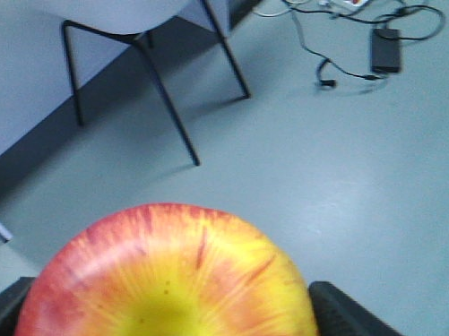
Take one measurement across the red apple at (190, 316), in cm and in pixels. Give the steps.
Physical size ≈ 6.6 cm
Edge pixels: (20, 316), (314, 316)
Size in pixels = 314 − 20 = 294 px
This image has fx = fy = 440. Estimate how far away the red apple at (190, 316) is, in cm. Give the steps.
Distance = focal length × physical size / size in pixels = 440 × 6.6 / 294 = 9.9 cm
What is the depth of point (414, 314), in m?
1.16
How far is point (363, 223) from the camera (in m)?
1.31
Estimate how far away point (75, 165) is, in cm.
158.6
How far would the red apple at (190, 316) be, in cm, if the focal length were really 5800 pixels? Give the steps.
Distance = focal length × physical size / size in pixels = 5800 × 6.6 / 294 = 130.2 cm
